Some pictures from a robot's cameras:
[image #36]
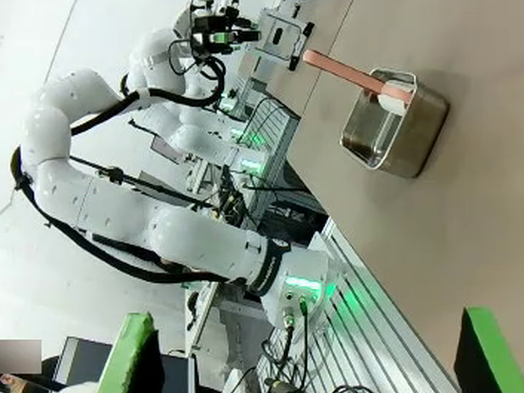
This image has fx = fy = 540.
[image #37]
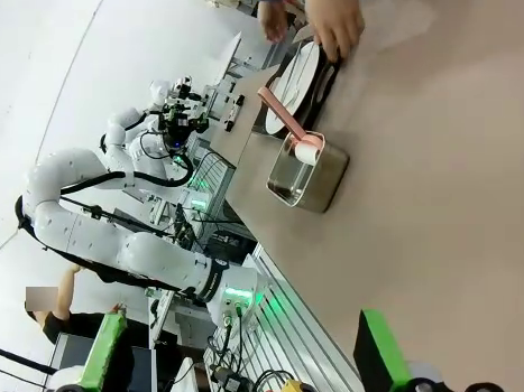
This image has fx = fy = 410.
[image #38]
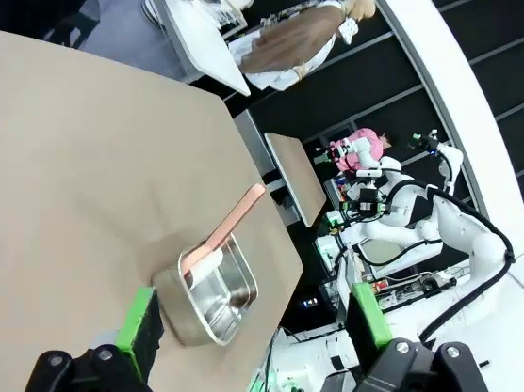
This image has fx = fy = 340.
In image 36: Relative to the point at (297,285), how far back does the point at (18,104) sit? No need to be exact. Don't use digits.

Two hundred eighty-three centimetres

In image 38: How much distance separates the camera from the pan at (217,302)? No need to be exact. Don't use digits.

Fifty-two centimetres

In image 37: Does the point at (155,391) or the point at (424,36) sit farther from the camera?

The point at (155,391)

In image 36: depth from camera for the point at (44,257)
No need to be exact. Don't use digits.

Three hundred ninety-nine centimetres

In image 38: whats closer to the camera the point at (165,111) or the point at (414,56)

The point at (165,111)

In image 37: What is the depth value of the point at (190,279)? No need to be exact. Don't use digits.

One hundred seven centimetres

